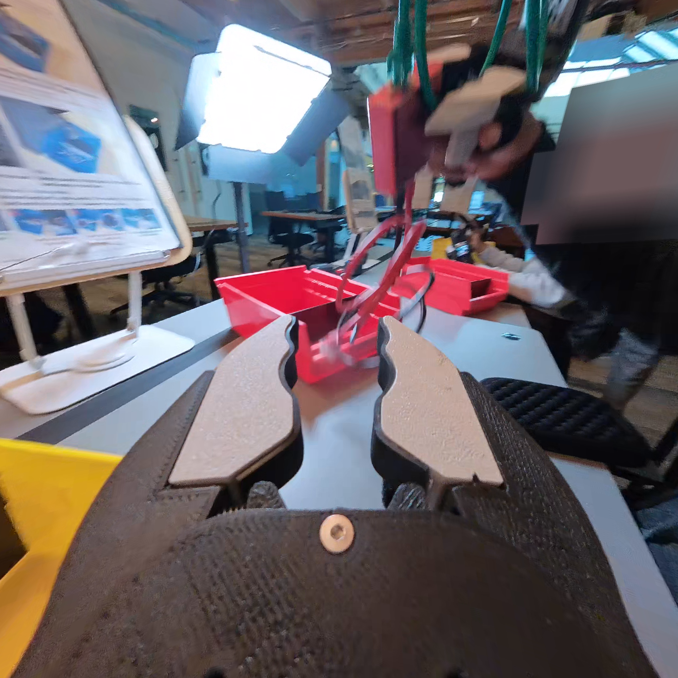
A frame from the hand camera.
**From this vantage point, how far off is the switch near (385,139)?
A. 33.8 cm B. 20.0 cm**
B.

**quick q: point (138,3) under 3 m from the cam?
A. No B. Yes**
A.

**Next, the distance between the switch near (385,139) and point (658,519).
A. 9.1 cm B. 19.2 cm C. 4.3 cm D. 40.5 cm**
D.

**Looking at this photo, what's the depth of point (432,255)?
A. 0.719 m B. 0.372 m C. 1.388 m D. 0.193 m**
C.

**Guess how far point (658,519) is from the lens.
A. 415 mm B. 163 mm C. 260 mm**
C.

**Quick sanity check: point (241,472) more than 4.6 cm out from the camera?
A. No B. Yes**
B.

